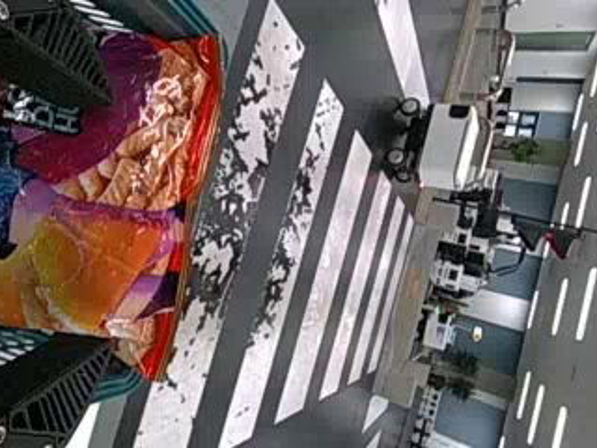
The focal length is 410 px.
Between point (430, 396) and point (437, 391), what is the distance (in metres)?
0.306

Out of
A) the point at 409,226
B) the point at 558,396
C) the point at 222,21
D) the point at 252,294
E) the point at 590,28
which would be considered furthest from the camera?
the point at 590,28

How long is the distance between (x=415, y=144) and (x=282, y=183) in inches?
86.25

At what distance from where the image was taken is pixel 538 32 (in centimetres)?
1148.9

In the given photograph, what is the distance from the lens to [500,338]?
12895 mm

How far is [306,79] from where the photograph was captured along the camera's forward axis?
7.377ft

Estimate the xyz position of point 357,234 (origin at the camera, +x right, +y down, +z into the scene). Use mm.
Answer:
(519, 91, 3691)

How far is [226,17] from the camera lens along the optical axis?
4.811 ft

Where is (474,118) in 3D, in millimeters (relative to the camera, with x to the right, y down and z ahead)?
(1605, -968, 3828)

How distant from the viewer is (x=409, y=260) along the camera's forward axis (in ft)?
21.131

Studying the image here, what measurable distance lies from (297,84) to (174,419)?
5.784 feet

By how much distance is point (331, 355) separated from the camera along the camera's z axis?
3770mm

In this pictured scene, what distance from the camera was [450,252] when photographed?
8.586 meters

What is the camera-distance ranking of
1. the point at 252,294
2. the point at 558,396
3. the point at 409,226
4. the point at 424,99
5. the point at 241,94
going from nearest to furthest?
the point at 241,94 < the point at 252,294 < the point at 424,99 < the point at 409,226 < the point at 558,396

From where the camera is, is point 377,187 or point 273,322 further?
point 377,187

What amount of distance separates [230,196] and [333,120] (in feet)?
3.782

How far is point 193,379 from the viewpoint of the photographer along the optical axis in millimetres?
1868

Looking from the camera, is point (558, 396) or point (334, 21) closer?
point (334, 21)

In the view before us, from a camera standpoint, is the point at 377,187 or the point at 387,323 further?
the point at 387,323

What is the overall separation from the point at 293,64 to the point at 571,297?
849.6 centimetres

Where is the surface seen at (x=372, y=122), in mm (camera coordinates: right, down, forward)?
(606, -848, 3421)

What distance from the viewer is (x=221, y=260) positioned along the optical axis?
1.870 meters

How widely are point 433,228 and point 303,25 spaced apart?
487.3 cm
